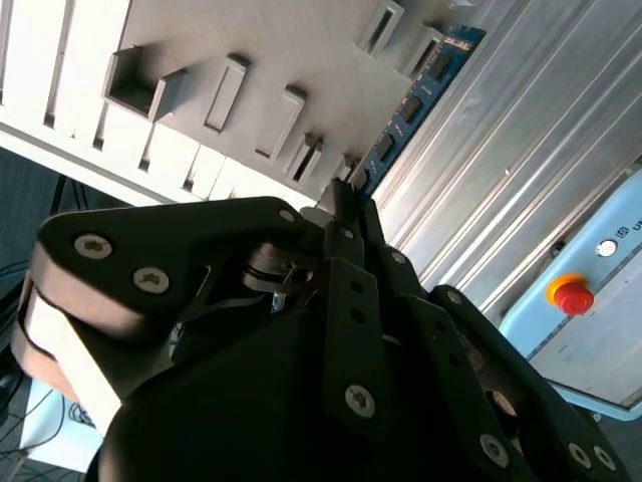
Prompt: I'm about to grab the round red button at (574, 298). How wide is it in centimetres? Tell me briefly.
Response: About 3 centimeters, judging by the image.

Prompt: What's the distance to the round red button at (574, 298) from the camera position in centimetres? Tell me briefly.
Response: Its depth is about 34 centimeters.

